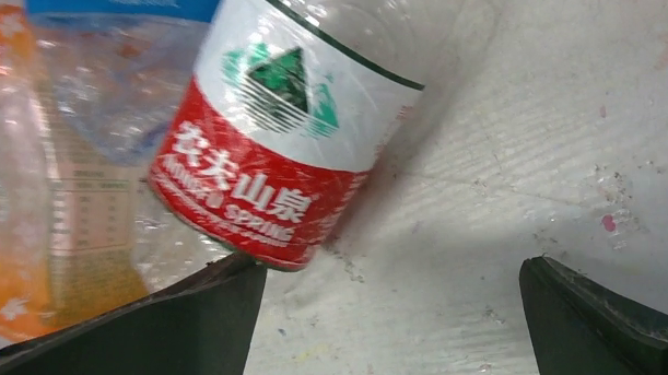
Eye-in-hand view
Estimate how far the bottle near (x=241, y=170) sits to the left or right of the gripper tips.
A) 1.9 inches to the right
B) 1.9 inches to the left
B
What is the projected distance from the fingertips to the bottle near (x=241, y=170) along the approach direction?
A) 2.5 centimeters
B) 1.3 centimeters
A
